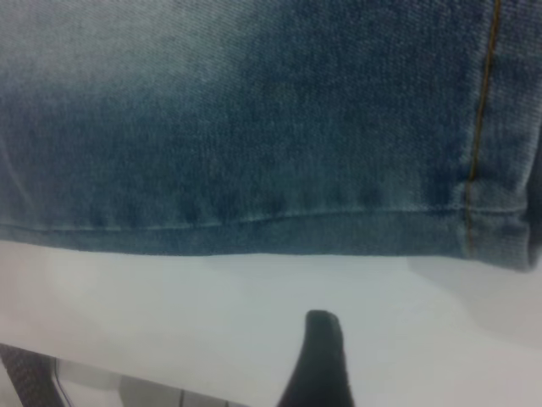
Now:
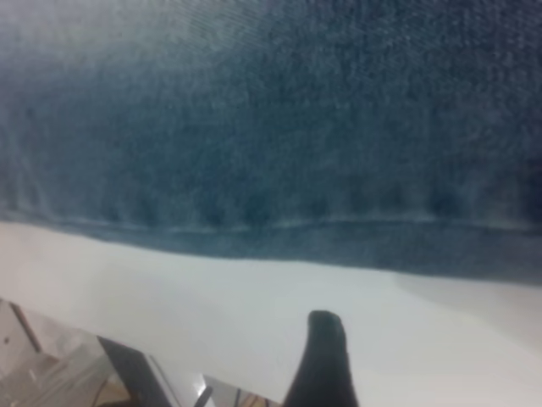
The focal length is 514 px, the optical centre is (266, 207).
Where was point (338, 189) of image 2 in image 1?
[293, 189]
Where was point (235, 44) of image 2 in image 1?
[220, 78]
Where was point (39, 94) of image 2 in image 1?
[44, 114]
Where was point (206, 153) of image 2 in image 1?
[189, 162]
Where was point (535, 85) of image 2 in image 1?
[427, 110]
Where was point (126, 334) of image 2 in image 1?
[90, 342]
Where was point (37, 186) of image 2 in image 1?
[26, 196]
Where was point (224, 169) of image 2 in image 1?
[204, 175]
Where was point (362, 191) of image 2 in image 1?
[311, 190]
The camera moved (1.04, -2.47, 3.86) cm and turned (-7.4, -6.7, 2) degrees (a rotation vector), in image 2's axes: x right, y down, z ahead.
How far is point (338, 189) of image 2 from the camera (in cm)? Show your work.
In image 1: (293, 189)
Lens distortion: small
With the camera's turn undone = (293, 189) rotated by (7.4, 6.7, -2) degrees = (353, 119)
Parallax in y = 119 − 189 = -70 px
Pixels from centre = 119 − 207 = -88 px
Depth = (focal length × move down − pixels from centre × move ahead) / parallax = (514 × (-2.47) − (-88) × 3.86) / (-70) = (-1269.58 − (-339.68)) / (-70) = -929.9 / (-70) = 13.3 cm
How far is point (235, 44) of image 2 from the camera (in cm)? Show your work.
In image 1: (220, 78)
Lens distortion: small
With the camera's turn undone = (220, 78) rotated by (7.4, 6.7, -2) degrees = (274, 6)
Parallax in x = 274 − 235 = 39 px
Pixels from centre = 274 − 266 = 8 px
Depth = (focal length × move right − pixels from centre × move ahead) / parallax = (514 × 1.04 − 8 × 3.86) / 39 = (534.56 − 30.88) / 39 = 503.68 / 39 = 12.9 cm
